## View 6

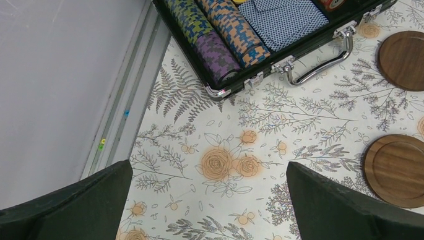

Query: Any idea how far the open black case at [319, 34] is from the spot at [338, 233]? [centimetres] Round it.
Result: roughly 31 centimeters
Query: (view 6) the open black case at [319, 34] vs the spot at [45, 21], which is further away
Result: the open black case at [319, 34]
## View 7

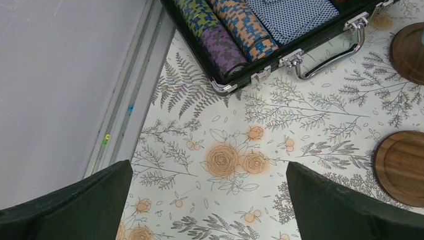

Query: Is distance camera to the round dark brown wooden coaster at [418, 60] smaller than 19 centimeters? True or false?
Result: false
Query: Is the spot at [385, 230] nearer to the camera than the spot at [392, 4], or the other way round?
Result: the spot at [385, 230]
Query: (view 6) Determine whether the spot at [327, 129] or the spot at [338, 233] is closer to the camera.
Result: the spot at [338, 233]
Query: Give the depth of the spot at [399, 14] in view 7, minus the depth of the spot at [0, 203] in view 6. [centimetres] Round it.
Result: 8 centimeters
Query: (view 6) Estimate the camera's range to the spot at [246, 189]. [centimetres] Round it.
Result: roughly 33 centimeters
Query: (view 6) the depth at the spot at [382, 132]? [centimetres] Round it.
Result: roughly 34 centimeters
